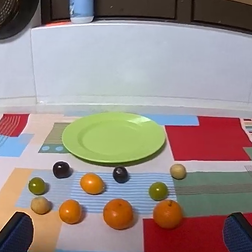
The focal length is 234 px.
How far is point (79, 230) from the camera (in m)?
0.292
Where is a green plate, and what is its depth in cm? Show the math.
Location: (113, 138)
Opposite edges: (61, 138), (166, 138)
Apparent size = 166 - 61 = 105 px
Real size: about 21.6 cm
Distance = focal length * real size / apparent size = 234 * 21.6 / 105 = 48.1 cm
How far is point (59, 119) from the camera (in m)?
0.581
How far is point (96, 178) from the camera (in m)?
0.351
